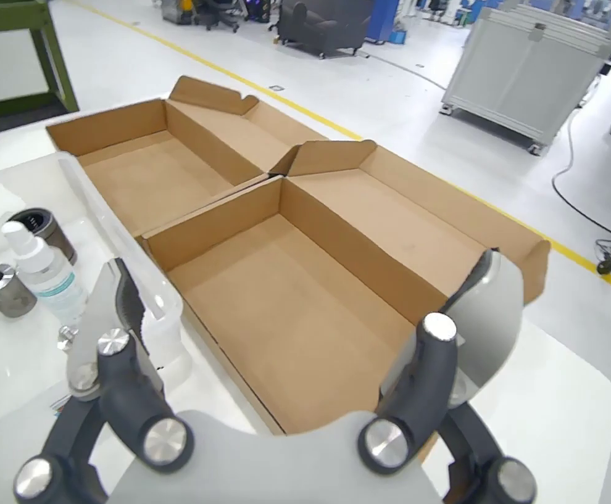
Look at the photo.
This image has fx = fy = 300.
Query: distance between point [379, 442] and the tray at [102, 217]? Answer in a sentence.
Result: That's roughly 351 millimetres.
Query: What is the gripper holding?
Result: Nothing
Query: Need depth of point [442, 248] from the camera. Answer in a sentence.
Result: That's 405 millimetres.
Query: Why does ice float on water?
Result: Ice is less dense than liquid water because water expands when it freezes.
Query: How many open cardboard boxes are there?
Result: Two
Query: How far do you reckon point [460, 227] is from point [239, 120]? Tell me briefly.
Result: Straight line: 488 millimetres.
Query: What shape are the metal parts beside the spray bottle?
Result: Cylindrical
